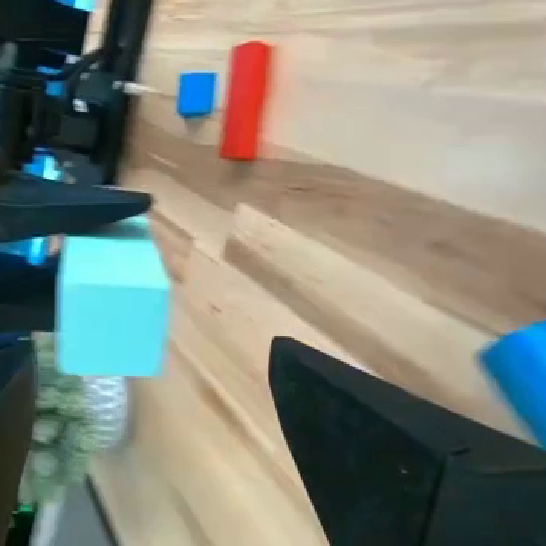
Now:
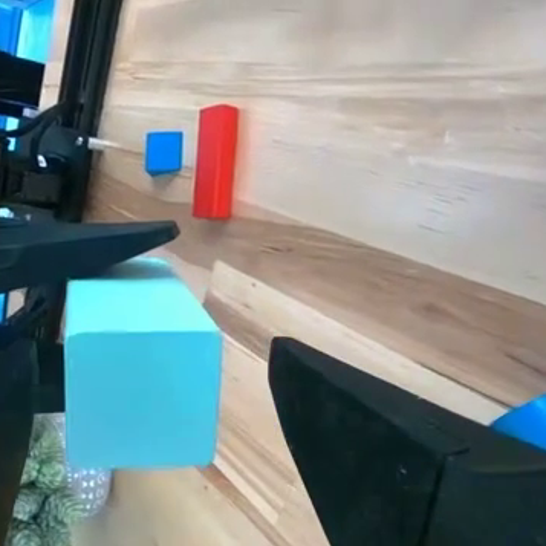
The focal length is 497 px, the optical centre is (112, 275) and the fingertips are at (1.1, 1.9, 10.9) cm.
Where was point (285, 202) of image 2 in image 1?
[308, 141]
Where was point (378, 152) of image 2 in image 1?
[404, 84]
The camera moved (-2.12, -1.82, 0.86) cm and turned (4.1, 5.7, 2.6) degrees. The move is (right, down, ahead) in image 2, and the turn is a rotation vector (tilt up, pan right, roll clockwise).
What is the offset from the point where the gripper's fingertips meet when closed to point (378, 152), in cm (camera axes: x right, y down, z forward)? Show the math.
Match in image 1: (404, 84)
Lens distortion: small
Corrected for the turn = (404, 84) rotated by (-4.1, -5.7, -2.6) degrees = (328, 121)
Shift in x = 328 − 378 = -50 px
Pixels from centre = 328 − 112 = 216 px
Depth = (focal length × move right − pixels from centre × move ahead) ÷ shift = (497 × (-2.12) − 216 × 0.86) ÷ (-50) = (-1053.64 − 185.76) ÷ (-50) = -1239.4 ÷ (-50) = 24.8 cm
Right of the camera = (x − centre x) × depth ÷ focal length = (378 − 112) × 24.8 ÷ 497 = 13.3 cm
Down from the camera = (y − centre y) × depth ÷ focal length = (152 − 275) × 24.8 ÷ 497 = -6.1 cm
Offset = (right, down, depth) − fingertips = (13.3, -6.1, 24.8) − (1.1, 1.9, 10.9) = (12.2, -8.0, 13.9) cm
Between the fingers? no
